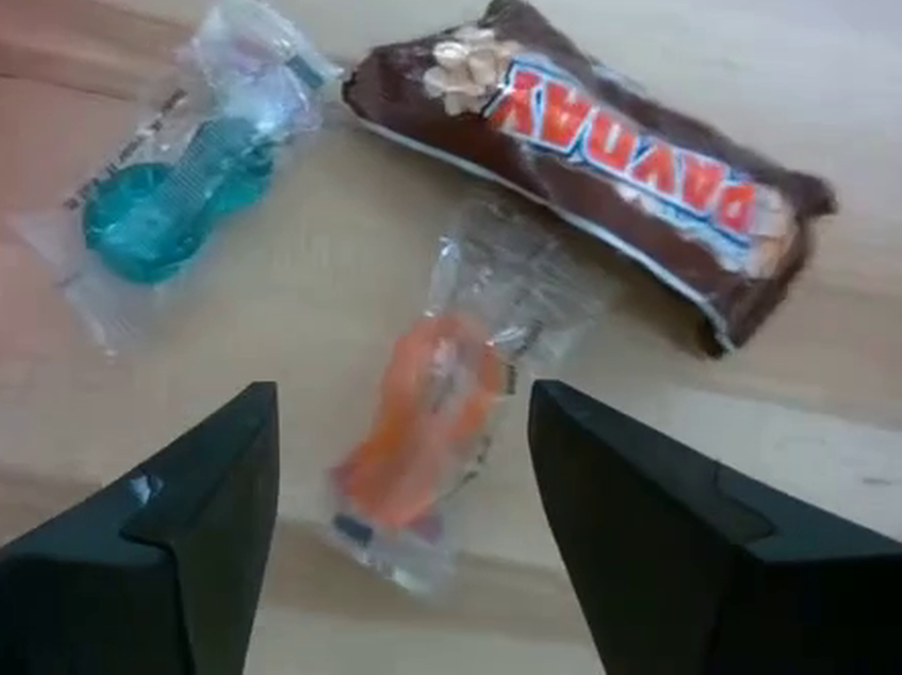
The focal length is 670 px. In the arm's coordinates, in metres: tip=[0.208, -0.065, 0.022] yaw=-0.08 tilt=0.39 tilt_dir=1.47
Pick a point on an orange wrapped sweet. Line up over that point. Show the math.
Orange wrapped sweet: at (437, 400)
Going straight down, the gripper lands at: (406, 395)
Offset right in the image ≈ 0.006 m
Offset up in the image ≈ -0.002 m
Image right, in the arm's axes = (cos(yaw), sin(yaw)) = (cos(-0.08), sin(-0.08)) = (0.997, -0.080)
Image up, in the arm's axes = (-sin(yaw), cos(yaw)) = (0.080, 0.997)
Move = offset right · image right + offset up · image up = 0.006 · (0.997, -0.080) + (-0.002) · (0.080, 0.997) = (0.006, -0.002) m
New position = tip + move = (0.208, -0.065) + (0.006, -0.002) = (0.214, -0.067) m
Length of the move = √(0.006² + (-0.002)²) = 0.006 m
Lined up before the move (within 0.02 m)? 0.006 < 0.02, so yes
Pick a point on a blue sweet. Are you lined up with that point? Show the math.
Blue sweet: at (178, 198)
Going straight down, the gripper lands at: (406, 395)
Offset right in the image ≈ -0.048 m
Offset up in the image ≈ 0.041 m
Image right, in the arm's axes = (cos(yaw), sin(yaw)) = (cos(-0.08), sin(-0.08)) = (0.997, -0.080)
Image up, in the arm's axes = (-sin(yaw), cos(yaw)) = (0.080, 0.997)
Move = offset right · image right + offset up · image up = -0.048 · (0.997, -0.080) + 0.041 · (0.080, 0.997) = (-0.045, 0.045) m
New position = tip + move = (0.208, -0.065) + (-0.045, 0.045) = (0.163, -0.020) m
Length of the move = √((-0.045)² + 0.045²) = 0.064 m
Lined up (within 0.02 m)? 0.064 ≥ 0.02, so no
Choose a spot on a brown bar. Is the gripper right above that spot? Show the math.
Brown bar: at (588, 156)
Going straight down, the gripper lands at: (406, 395)
Offset right in the image ≈ 0.032 m
Offset up in the image ≈ 0.047 m
Image right, in the arm's axes = (cos(yaw), sin(yaw)) = (cos(-0.08), sin(-0.08)) = (0.997, -0.080)
Image up, in the arm's axes = (-sin(yaw), cos(yaw)) = (0.080, 0.997)
Move = offset right · image right + offset up · image up = 0.032 · (0.997, -0.080) + 0.047 · (0.080, 0.997) = (0.036, 0.044) m
New position = tip + move = (0.208, -0.065) + (0.036, 0.044) = (0.244, -0.021) m
Length of the move = √(0.036² + 0.044²) = 0.057 m
Lined up (within 0.02 m)? 0.057 ≥ 0.02, so no
